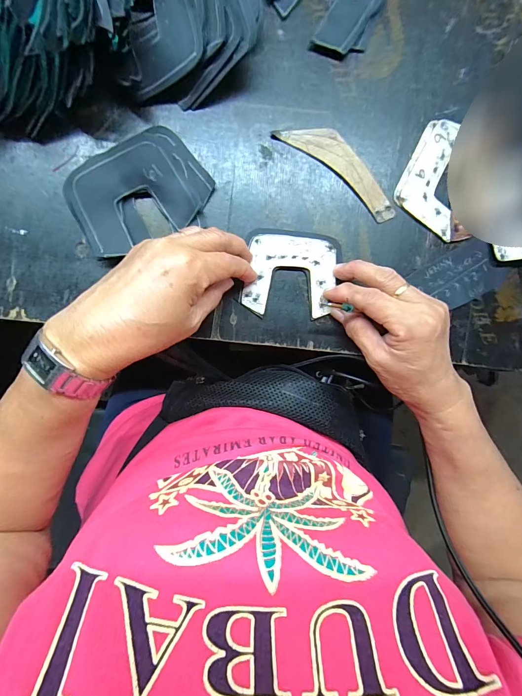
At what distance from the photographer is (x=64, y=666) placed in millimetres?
139

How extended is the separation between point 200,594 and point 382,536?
0.119 m

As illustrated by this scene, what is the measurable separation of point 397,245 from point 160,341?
0.234 meters

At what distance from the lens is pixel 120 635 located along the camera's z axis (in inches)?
5.82

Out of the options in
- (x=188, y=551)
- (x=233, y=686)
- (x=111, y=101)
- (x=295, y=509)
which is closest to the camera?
(x=233, y=686)

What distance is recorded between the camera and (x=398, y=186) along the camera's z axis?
0.990 ft

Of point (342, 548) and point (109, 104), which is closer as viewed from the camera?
point (342, 548)

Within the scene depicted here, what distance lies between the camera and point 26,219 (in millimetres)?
277

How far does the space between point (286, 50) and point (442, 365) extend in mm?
300

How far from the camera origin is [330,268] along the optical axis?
299 mm

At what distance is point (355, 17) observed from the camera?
10.95 inches

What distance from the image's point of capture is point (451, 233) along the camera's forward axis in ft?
1.006

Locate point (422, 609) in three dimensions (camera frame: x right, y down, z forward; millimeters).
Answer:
(87, 141, 175)

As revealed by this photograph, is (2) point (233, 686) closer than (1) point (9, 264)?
Yes

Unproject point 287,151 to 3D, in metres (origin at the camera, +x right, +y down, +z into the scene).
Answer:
(0.024, -0.176, 0.291)

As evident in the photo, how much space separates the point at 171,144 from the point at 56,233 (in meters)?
0.124

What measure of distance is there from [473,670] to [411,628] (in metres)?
0.029

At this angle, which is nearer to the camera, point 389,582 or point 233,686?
point 233,686

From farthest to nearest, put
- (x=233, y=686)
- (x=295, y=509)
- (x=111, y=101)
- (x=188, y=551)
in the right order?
(x=111, y=101) > (x=295, y=509) > (x=188, y=551) > (x=233, y=686)

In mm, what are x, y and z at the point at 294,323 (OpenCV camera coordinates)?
(32, -23, 305)

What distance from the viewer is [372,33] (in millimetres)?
284

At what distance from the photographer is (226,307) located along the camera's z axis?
0.299 m

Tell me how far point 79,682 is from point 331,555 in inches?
5.09
